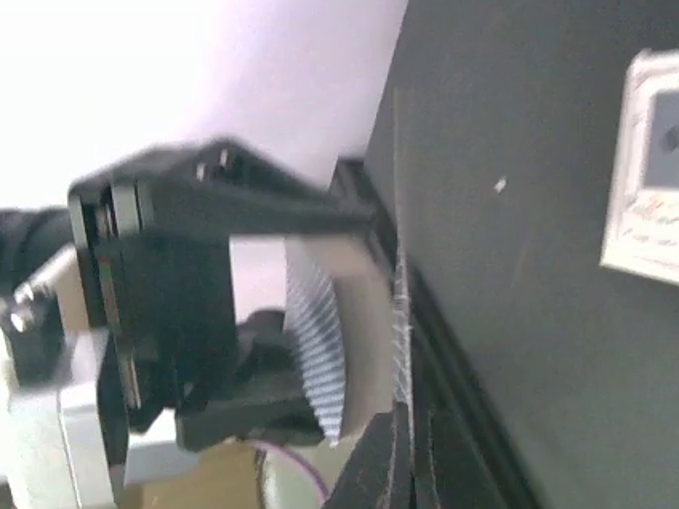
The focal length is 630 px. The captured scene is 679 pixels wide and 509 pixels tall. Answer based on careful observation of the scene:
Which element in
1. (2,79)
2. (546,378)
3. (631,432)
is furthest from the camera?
(2,79)

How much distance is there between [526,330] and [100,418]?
249mm

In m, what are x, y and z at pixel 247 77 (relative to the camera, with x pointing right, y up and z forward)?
(-0.094, 0.182, 0.647)

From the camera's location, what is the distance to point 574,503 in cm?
30.9

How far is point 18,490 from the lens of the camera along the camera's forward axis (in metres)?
0.176

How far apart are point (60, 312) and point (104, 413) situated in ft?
0.113

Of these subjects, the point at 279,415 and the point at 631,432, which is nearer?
the point at 279,415

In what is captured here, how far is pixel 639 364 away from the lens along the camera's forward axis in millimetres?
271

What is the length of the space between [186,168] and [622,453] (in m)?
0.225

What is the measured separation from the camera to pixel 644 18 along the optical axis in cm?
27.7

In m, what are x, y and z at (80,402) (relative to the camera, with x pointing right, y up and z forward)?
(-0.068, -0.039, 0.173)

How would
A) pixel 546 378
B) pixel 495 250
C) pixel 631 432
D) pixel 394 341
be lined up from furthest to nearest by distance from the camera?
pixel 495 250, pixel 546 378, pixel 631 432, pixel 394 341

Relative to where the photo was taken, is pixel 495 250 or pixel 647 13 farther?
pixel 495 250

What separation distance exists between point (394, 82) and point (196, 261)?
0.389 meters

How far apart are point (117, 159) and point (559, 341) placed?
51.1 cm

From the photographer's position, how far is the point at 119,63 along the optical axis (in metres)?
0.613

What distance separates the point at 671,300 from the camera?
10.03 inches

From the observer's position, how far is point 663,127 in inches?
9.41

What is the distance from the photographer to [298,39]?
2.077ft

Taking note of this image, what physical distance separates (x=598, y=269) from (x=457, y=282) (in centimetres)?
14.7

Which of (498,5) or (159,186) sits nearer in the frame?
(159,186)

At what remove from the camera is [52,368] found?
0.589ft

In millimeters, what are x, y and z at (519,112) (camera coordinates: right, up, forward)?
(111, 87, 374)
